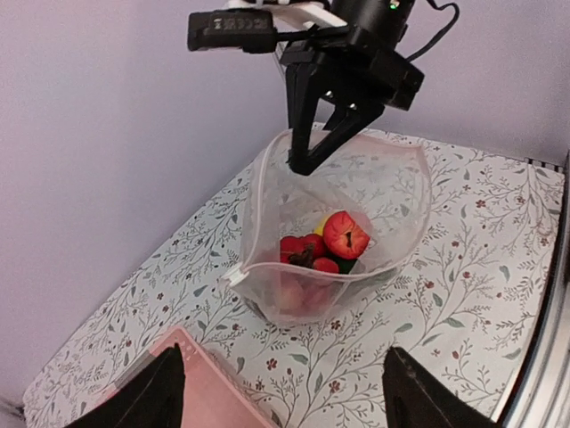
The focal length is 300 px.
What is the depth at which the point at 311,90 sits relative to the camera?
0.183 m

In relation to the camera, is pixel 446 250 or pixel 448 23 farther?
pixel 448 23

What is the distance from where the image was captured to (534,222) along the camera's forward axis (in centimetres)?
36.5

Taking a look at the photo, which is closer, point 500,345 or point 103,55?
point 500,345

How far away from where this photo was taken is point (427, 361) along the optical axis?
310 millimetres

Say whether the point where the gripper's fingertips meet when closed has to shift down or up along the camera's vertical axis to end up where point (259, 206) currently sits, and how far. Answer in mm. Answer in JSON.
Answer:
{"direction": "up", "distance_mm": 54}

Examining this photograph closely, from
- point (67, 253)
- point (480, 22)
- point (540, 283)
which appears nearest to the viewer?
point (540, 283)

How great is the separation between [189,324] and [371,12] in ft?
1.671

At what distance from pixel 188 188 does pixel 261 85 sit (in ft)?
1.130

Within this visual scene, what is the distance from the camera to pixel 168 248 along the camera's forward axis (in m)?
0.664

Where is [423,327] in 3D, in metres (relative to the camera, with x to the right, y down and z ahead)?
(0.181, 0.151, 0.343)

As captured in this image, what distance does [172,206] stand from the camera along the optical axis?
69.9cm

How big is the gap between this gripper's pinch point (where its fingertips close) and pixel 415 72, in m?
0.178

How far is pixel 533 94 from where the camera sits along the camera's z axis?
41.5 centimetres

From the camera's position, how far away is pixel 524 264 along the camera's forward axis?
334mm

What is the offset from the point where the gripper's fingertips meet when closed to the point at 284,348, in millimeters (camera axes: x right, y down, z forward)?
(2, 141, 304)

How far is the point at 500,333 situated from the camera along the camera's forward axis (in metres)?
0.290

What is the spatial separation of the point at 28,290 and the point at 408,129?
0.969 metres

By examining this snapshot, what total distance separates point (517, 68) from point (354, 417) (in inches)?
24.87

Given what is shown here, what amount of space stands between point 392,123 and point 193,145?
49.6cm

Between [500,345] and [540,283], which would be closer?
[500,345]

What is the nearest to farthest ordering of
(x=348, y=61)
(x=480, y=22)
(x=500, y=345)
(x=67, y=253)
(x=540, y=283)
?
(x=348, y=61)
(x=500, y=345)
(x=540, y=283)
(x=480, y=22)
(x=67, y=253)

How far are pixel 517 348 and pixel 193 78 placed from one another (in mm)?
787

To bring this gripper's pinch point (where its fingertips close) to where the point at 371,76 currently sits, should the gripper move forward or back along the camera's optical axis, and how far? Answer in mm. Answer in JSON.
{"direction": "forward", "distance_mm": 71}

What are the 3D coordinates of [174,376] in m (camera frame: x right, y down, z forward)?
(-0.035, 0.053, 0.083)

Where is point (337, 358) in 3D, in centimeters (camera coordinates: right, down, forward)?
(7.2, 19.3, 35.9)

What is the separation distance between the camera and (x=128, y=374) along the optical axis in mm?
346
